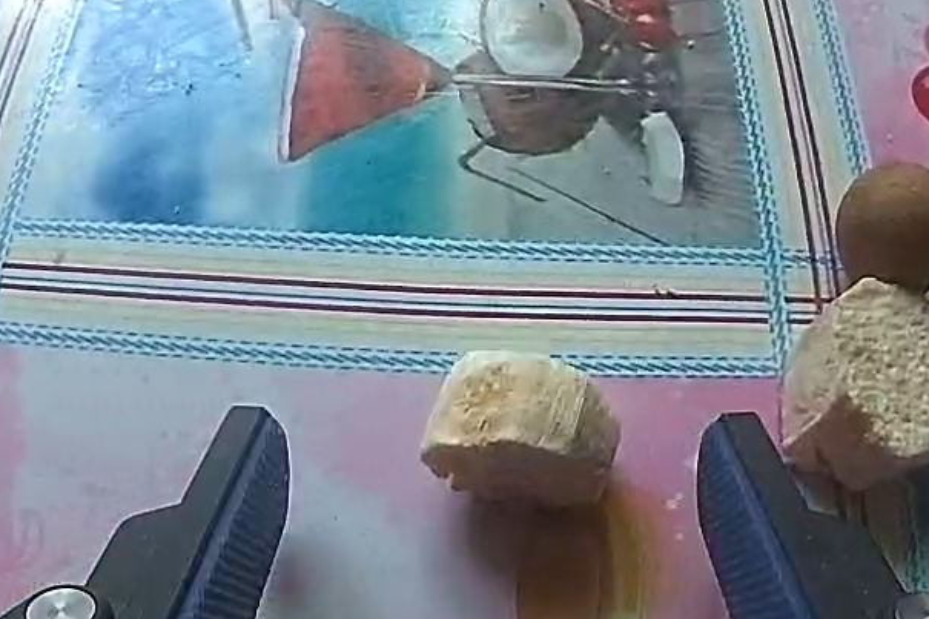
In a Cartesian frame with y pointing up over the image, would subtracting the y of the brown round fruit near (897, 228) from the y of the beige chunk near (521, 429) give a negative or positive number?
Negative
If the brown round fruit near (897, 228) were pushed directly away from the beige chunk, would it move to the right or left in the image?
Right
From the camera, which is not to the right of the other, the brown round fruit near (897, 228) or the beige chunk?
The beige chunk
